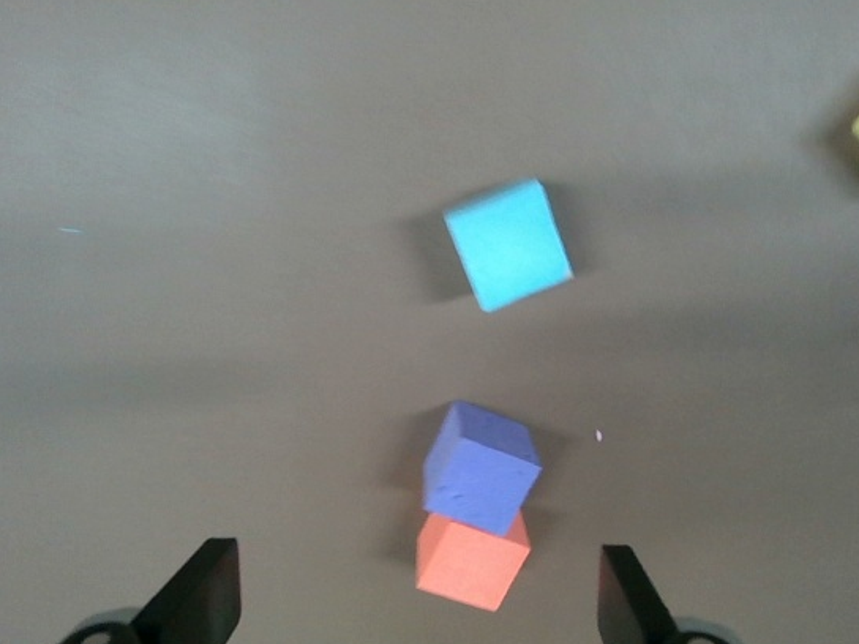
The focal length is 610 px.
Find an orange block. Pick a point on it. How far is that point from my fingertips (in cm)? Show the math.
Where the fingertips would meet: at (419, 574), depth: about 16.4 cm
Orange block: at (472, 557), depth: about 43.2 cm
Forward = object depth - fingertip depth = 43.2 - 16.4 = 26.8 cm
Right of the fingertips: about 2.1 cm
Down from the fingertips: about 9.0 cm
Straight-line distance = sqrt(forward^2 + right^2 + down^2) = sqrt(26.8^2 + 2.1^2 + 9.0^2) = 28.3 cm
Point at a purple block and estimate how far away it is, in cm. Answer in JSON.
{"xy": [483, 466], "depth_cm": 40.8}
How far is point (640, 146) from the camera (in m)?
0.41
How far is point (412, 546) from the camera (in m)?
0.49
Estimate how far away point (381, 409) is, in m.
0.46
